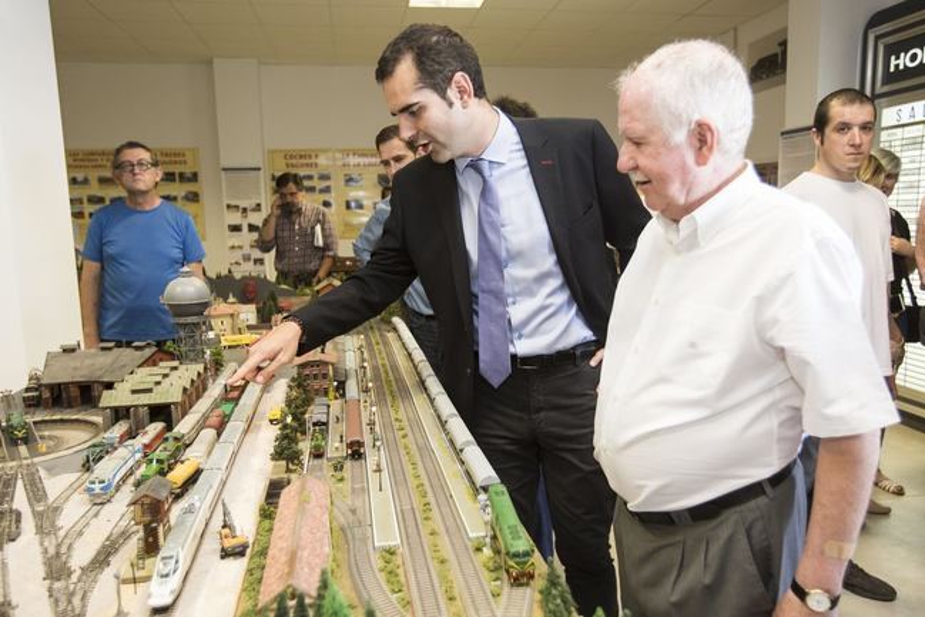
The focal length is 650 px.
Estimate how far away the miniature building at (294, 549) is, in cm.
178.1
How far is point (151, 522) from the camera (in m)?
1.941
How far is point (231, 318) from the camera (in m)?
4.887
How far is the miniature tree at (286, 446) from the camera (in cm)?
251.2
